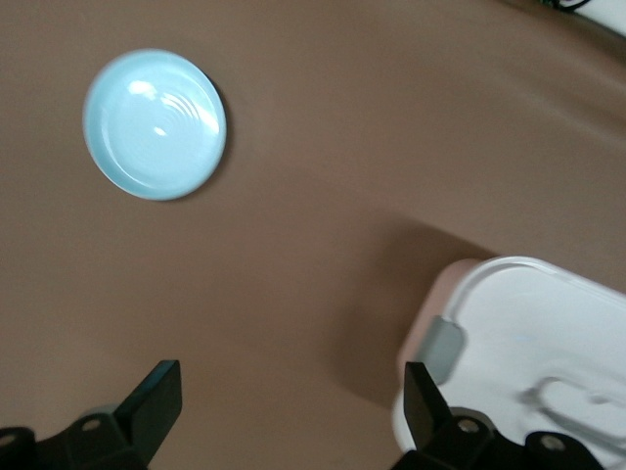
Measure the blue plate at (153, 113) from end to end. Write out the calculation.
True size ≈ 18.8 cm
Opposite edges: (154, 50), (154, 199)
Size in pixels = 199 - 50 = 149 px
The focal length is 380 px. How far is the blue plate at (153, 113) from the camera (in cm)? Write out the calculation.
Distance = focal length × true size / size in pixels = 380 × 18.8 / 149 = 47.9 cm
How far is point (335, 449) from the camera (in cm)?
54.4
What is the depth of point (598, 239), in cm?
49.0
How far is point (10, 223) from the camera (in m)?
0.526
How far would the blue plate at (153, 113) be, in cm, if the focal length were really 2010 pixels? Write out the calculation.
Distance = focal length × true size / size in pixels = 2010 × 18.8 / 149 = 253.6 cm
